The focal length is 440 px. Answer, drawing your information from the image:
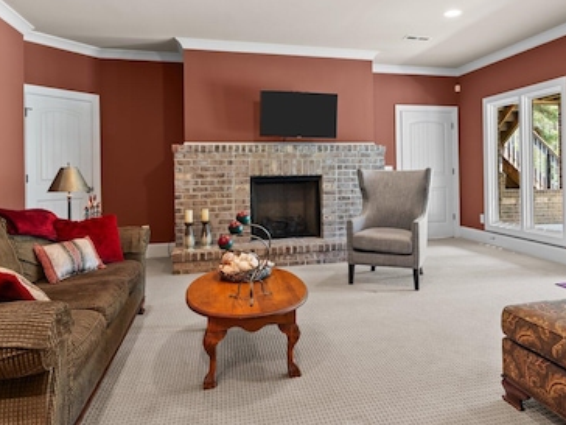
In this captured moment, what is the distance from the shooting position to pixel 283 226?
18.6 ft

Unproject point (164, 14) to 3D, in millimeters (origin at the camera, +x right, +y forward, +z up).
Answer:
(-1135, 4312, 1926)

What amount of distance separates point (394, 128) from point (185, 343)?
15.1 feet

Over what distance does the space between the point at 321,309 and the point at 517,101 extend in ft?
12.8

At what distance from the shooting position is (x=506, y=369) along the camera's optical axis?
2.06 metres

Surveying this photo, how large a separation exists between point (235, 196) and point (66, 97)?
2.24 meters

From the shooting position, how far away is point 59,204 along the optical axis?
215 inches

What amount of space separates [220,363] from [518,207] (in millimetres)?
4533

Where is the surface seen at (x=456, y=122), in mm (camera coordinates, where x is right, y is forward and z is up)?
(2737, 6570, 1417)

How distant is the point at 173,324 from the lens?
3.40m

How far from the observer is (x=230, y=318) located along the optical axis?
2.24 meters

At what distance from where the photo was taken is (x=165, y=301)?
399 cm

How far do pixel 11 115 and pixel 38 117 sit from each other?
584 mm

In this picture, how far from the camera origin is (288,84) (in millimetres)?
5444

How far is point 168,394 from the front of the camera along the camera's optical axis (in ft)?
7.83

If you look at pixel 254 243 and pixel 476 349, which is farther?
pixel 254 243

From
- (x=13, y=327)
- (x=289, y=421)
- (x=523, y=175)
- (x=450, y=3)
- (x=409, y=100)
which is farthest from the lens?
(x=409, y=100)

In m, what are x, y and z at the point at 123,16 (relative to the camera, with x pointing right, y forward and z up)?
(-1.53, 4.38, 1.92)

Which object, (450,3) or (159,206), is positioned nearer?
(450,3)

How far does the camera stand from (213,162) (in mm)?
5310

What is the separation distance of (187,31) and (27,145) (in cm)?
206

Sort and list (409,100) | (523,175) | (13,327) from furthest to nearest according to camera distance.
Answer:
(409,100), (523,175), (13,327)
